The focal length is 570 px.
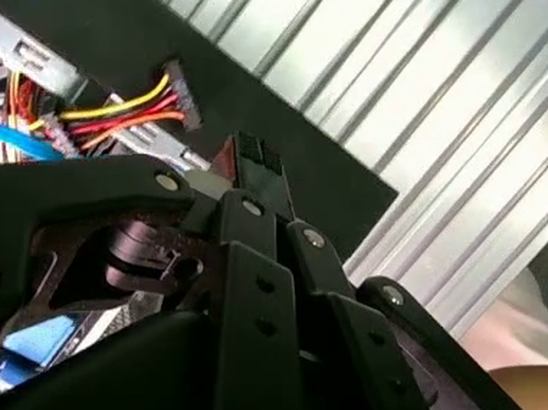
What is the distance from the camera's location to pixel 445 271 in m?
0.50

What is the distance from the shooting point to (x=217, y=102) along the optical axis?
20.9cm

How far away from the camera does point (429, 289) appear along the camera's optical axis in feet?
1.64

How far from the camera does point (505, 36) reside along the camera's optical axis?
1.433 ft

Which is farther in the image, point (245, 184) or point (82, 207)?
point (245, 184)

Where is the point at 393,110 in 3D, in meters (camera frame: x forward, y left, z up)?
(0.432, -0.087, 0.070)

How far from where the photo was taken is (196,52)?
0.20 metres

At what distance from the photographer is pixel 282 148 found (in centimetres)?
22.4

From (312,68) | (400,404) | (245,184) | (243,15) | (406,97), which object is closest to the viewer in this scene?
(400,404)

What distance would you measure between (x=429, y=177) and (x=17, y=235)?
414 mm

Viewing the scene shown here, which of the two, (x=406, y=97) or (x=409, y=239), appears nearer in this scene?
(x=406, y=97)

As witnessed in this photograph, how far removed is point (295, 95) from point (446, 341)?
306mm

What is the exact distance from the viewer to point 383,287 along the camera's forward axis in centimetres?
12.8

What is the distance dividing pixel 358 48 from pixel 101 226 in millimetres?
340

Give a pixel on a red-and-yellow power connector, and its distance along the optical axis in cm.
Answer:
(143, 104), 19.5 cm

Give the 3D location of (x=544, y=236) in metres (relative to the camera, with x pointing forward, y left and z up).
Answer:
(0.512, -0.230, -0.027)

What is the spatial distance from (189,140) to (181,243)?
0.342 ft

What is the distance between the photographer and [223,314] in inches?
3.28
